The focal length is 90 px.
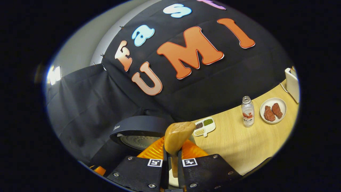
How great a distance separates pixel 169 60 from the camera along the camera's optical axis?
529mm

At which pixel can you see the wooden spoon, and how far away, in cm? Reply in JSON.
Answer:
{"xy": [178, 137], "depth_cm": 8.6}

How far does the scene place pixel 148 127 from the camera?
13.8cm

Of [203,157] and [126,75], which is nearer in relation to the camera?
[203,157]

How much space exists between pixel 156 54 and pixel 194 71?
31.0cm

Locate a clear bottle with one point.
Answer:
(247,111)

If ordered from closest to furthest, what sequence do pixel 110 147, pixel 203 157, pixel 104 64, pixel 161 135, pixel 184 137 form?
pixel 203 157 → pixel 184 137 → pixel 161 135 → pixel 110 147 → pixel 104 64

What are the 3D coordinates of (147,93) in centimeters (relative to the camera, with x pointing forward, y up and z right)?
(76.2, 4.6, -20.7)

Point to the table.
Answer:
(239,143)

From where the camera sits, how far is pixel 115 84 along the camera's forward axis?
0.83 meters

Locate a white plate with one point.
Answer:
[273,109]

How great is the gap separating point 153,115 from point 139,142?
0.60m

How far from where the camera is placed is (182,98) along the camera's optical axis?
652 mm

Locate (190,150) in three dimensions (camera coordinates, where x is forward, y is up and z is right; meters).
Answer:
(0.089, -0.076, 0.025)

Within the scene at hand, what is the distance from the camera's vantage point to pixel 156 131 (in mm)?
134

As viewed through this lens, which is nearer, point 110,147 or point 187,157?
point 187,157

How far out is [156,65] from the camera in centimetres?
58.5

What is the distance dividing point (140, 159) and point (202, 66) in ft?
1.82

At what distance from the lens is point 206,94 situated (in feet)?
1.84

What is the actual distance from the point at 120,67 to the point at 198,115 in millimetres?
926

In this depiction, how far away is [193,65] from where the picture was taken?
49.3cm
